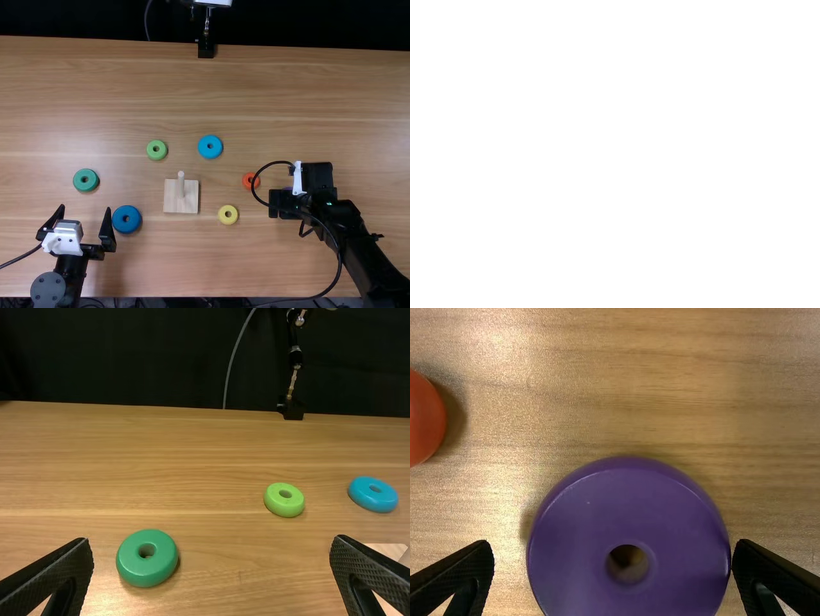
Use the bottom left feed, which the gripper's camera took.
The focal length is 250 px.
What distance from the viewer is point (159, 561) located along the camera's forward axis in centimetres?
22.8

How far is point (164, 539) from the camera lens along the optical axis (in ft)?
0.820

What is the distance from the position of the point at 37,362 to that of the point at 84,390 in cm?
12.0

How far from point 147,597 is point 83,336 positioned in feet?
2.019

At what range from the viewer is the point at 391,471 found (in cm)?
43.4

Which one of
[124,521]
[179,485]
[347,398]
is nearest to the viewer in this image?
[124,521]

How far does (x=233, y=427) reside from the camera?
533 millimetres

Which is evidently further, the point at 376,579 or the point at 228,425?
the point at 228,425

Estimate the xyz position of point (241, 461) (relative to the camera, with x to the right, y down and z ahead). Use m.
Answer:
(0.058, 0.002, 0.421)

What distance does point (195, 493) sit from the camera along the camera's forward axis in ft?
1.123

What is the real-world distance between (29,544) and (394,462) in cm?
57.6

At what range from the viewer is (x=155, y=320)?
597 mm

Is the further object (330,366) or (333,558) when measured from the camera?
(330,366)

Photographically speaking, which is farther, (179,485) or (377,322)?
(377,322)

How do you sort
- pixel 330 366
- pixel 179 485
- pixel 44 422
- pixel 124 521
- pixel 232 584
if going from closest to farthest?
pixel 232 584 → pixel 124 521 → pixel 179 485 → pixel 44 422 → pixel 330 366

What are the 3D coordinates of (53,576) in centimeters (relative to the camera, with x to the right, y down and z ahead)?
(-3.9, 3.0, 6.4)

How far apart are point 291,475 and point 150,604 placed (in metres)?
0.279

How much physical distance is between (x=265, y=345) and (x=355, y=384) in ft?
1.014

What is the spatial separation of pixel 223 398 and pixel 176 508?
0.470 m

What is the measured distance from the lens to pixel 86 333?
0.594 m

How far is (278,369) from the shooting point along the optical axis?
2.218ft

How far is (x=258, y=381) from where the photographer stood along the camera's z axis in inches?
27.15

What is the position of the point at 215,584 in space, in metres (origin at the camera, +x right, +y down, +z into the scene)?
(0.008, 0.117, 0.234)
